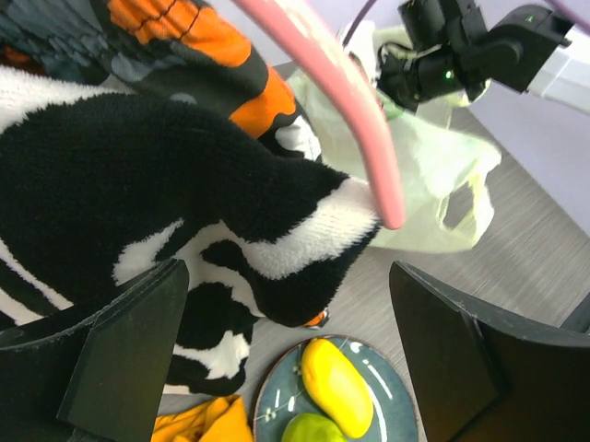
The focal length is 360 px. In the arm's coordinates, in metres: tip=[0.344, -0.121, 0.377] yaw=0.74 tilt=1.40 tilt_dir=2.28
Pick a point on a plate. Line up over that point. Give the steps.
Plate: at (396, 405)
Where the gripper would land: (287, 267)
Offset right in the image ≈ 0.220 m
Offset up in the image ≈ -0.034 m
Image right, in the arm's axes = (cos(yaw), sin(yaw)) = (cos(0.74), sin(0.74)) = (0.738, 0.674)
Image up, in the arm's axes = (-sin(yaw), cos(yaw)) = (-0.674, 0.738)
Move = offset right * image right + offset up * image up = 0.220 * (0.738, 0.674) + (-0.034) * (-0.674, 0.738) = (0.185, 0.123) m
Target = tip + move = (0.344, -0.121) + (0.185, 0.123) = (0.529, 0.002) m
Distance to move = sqrt(0.185^2 + 0.123^2) = 0.222 m
Lined up to begin with (within 0.02 m)? 0.222 >= 0.02, so no
